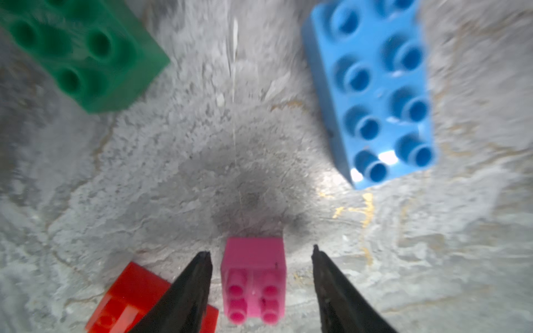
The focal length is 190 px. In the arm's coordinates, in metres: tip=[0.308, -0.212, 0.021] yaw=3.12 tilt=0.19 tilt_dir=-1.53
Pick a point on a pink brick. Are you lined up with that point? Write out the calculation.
Pink brick: pixel (254, 276)
Spot straight below the gripper: (262, 262)
Error right in the picture ≈ -0.004 m
Error up in the picture ≈ 0.001 m
Picture right, in the arm's axes = (cos(yaw), sin(yaw)) = (cos(3.12), sin(3.12)) = (-1.000, 0.022)
Picture up, in the arm's axes = (-sin(yaw), cos(yaw)) = (-0.022, -1.000)
Move = error right × picture right + error up × picture up = -0.004 × (-1.000, 0.022) + 0.001 × (-0.022, -1.000) = (0.004, -0.001) m
Target = tip + move = (0.308, -0.212) + (0.004, -0.001) = (0.312, -0.213) m
Distance to move = √(0.004² + (-0.001)²) = 0.004 m
Lined up (within 0.02 m)? 0.004 < 0.02, so yes
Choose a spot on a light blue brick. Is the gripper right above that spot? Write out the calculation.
Light blue brick: pixel (372, 92)
Spot straight below the gripper: (262, 262)
Error right in the picture ≈ 0.038 m
Error up in the picture ≈ 0.077 m
Picture right, in the arm's axes = (cos(yaw), sin(yaw)) = (cos(3.12), sin(3.12)) = (-1.000, 0.022)
Picture up, in the arm's axes = (-sin(yaw), cos(yaw)) = (-0.022, -1.000)
Move = error right × picture right + error up × picture up = 0.038 × (-1.000, 0.022) + 0.077 × (-0.022, -1.000) = (-0.040, -0.076) m
Target = tip + move = (0.308, -0.212) + (-0.040, -0.076) = (0.268, -0.288) m
Distance to move = √((-0.040)² + (-0.076)²) = 0.086 m
Lined up (within 0.02 m)? 0.086 ≥ 0.02, so no
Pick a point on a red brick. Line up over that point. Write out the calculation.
Red brick: pixel (127, 300)
Spot straight below the gripper: (262, 262)
Error right in the picture ≈ -0.071 m
Error up in the picture ≈ -0.019 m
Picture right, in the arm's axes = (cos(yaw), sin(yaw)) = (cos(3.12), sin(3.12)) = (-1.000, 0.022)
Picture up, in the arm's axes = (-sin(yaw), cos(yaw)) = (-0.022, -1.000)
Move = error right × picture right + error up × picture up = -0.071 × (-1.000, 0.022) + (-0.019) × (-0.022, -1.000) = (0.071, 0.017) m
Target = tip + move = (0.308, -0.212) + (0.071, 0.017) = (0.379, -0.195) m
Distance to move = √(0.071² + 0.017²) = 0.073 m
Lined up to begin with (within 0.02 m)? 0.073 ≥ 0.02, so no
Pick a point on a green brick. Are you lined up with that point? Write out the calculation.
Green brick: pixel (86, 49)
Spot straight below the gripper: (262, 262)
Error right in the picture ≈ -0.055 m
Error up in the picture ≈ 0.089 m
Picture right, in the arm's axes = (cos(yaw), sin(yaw)) = (cos(3.12), sin(3.12)) = (-1.000, 0.022)
Picture up, in the arm's axes = (-sin(yaw), cos(yaw)) = (-0.022, -1.000)
Move = error right × picture right + error up × picture up = -0.055 × (-1.000, 0.022) + 0.089 × (-0.022, -1.000) = (0.053, -0.090) m
Target = tip + move = (0.308, -0.212) + (0.053, -0.090) = (0.361, -0.302) m
Distance to move = √(0.053² + (-0.090)²) = 0.104 m
Lined up (within 0.02 m)? 0.104 ≥ 0.02, so no
